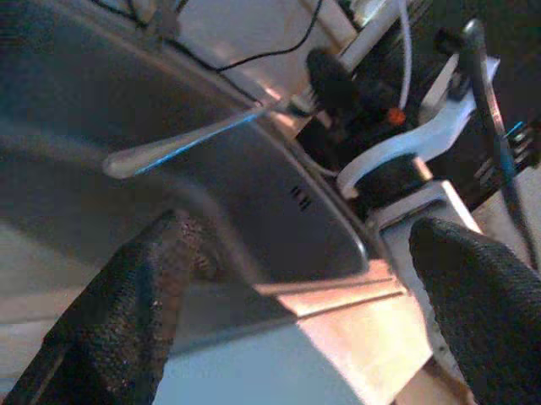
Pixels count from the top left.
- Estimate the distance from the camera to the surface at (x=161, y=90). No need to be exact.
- 18 inches
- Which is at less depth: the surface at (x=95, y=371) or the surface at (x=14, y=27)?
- the surface at (x=95, y=371)
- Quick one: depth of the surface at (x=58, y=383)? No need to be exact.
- 2 inches
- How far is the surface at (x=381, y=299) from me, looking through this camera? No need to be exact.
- 13 inches
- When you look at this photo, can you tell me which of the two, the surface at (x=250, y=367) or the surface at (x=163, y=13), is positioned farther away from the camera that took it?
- the surface at (x=163, y=13)
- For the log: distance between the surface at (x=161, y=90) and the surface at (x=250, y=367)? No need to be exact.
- 16 inches
